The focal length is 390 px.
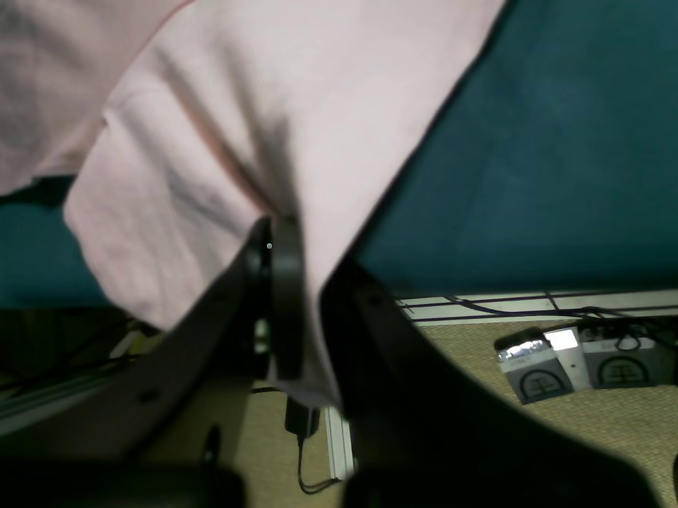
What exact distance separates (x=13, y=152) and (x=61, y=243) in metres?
0.08

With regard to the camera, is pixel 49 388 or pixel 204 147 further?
pixel 49 388

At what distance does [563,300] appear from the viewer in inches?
29.10

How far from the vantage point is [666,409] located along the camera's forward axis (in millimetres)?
723

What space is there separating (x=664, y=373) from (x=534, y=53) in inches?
31.01

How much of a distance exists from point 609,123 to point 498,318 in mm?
695

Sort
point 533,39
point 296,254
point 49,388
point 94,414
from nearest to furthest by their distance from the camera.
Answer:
point 94,414 < point 296,254 < point 533,39 < point 49,388

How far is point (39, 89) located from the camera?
0.23 metres

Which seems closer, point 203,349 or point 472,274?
point 203,349

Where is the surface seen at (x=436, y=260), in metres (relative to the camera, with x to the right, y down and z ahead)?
(0.034, 0.002, 0.143)

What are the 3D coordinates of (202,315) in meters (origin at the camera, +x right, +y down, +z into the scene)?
(-0.027, 0.012, 0.075)

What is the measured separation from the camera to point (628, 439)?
73.8cm

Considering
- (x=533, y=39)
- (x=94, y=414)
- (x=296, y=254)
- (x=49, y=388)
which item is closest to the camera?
(x=94, y=414)

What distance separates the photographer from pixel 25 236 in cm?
24.3

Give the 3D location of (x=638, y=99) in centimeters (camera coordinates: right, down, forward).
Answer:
(8.6, -4.5, 12.1)

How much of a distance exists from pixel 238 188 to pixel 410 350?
3.72 inches

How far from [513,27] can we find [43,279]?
0.29m

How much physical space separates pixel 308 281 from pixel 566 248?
0.09m

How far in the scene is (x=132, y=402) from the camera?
0.172 feet

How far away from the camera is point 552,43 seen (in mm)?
128

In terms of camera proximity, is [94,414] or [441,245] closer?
[94,414]

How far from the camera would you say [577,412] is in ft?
2.49

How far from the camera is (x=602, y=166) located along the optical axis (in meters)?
0.12
